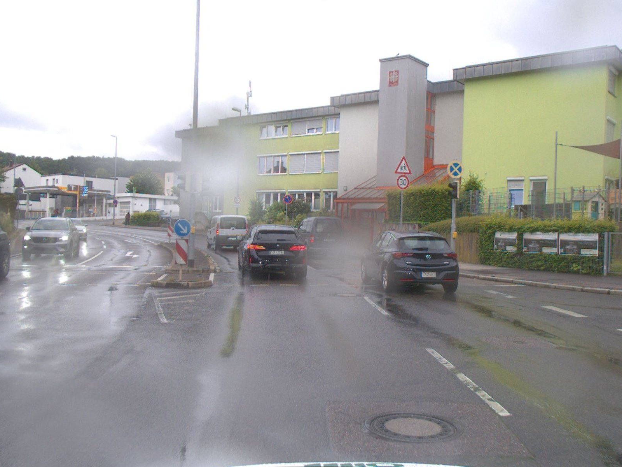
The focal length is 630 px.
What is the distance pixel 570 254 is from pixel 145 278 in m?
13.5

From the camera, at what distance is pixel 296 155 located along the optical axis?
186 feet

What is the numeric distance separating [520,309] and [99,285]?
31.5 feet

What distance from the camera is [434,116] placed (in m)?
44.9

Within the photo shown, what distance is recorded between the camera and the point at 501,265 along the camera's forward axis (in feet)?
76.3

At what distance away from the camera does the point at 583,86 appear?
3582 centimetres

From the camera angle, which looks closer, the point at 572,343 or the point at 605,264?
the point at 572,343

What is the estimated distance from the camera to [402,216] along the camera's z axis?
1316 inches

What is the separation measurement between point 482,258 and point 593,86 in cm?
1706

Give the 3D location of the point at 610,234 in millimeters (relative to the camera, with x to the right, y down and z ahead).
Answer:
(9411, 17, 19577)

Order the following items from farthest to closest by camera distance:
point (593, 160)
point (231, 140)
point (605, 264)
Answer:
1. point (231, 140)
2. point (593, 160)
3. point (605, 264)

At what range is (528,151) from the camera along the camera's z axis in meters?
37.8

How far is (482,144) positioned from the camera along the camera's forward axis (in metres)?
39.7

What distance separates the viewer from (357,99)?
159ft

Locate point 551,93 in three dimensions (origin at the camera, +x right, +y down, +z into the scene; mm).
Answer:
(14286, -7909, 36954)

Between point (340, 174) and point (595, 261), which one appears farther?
point (340, 174)

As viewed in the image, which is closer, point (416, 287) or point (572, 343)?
point (572, 343)

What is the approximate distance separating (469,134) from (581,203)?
14860mm

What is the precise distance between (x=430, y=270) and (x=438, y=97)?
3255cm

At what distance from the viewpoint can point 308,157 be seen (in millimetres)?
55666

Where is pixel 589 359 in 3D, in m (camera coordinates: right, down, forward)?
(3.41, 1.47, 7.65)

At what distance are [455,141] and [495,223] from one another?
21.1 meters

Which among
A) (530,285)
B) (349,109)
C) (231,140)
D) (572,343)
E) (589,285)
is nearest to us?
(572,343)
